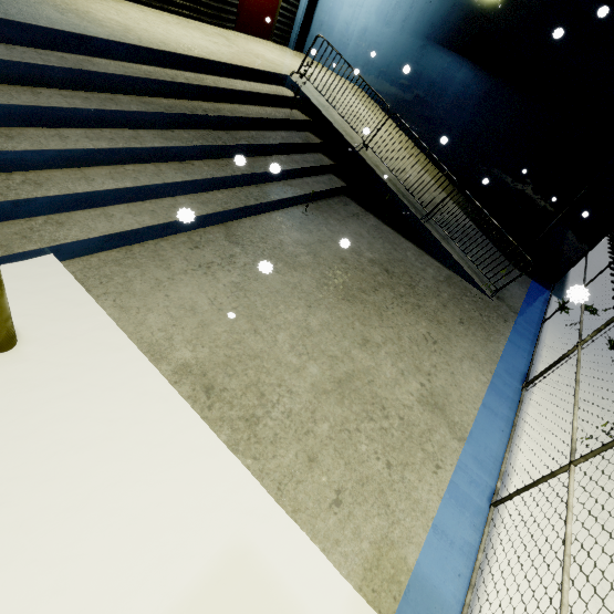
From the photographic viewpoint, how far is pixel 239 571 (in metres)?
2.42

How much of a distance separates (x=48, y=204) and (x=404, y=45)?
971 centimetres

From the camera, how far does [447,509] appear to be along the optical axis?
3.43 meters

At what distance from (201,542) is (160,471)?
1.88 ft

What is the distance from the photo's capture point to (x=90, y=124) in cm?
464

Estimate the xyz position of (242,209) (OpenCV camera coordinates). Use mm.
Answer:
(-1020, -1562, 5676)

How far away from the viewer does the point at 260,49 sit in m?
8.90

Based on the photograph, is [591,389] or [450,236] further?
[450,236]

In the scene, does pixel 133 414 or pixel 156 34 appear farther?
pixel 156 34

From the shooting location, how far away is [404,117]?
10.0 m

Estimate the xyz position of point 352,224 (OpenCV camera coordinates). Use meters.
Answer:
(0.93, -1.70, 7.17)

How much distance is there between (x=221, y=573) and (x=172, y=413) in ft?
4.02

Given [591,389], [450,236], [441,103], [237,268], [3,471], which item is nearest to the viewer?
[3,471]

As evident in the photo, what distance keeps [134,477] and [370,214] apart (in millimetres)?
6763

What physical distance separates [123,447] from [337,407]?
204 centimetres

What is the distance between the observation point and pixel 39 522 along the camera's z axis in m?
2.26

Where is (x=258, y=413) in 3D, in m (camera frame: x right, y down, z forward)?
(-0.47, 1.02, 3.45)

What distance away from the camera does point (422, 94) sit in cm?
952

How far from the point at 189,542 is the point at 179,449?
2.13 feet

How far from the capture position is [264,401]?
3572mm

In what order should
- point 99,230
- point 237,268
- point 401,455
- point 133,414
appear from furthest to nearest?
1. point 237,268
2. point 99,230
3. point 401,455
4. point 133,414

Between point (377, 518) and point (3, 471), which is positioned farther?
point (377, 518)

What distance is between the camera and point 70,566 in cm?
217
